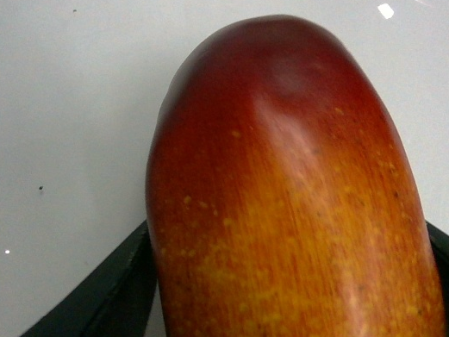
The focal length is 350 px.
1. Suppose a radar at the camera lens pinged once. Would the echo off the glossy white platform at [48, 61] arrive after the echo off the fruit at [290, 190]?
yes
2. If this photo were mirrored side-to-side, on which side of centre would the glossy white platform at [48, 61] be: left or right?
right
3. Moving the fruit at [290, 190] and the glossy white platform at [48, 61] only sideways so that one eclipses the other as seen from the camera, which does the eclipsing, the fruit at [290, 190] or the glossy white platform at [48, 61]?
the fruit
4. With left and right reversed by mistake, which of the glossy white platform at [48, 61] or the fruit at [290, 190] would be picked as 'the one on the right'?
the glossy white platform
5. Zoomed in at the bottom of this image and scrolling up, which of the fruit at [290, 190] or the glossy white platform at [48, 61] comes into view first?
the fruit
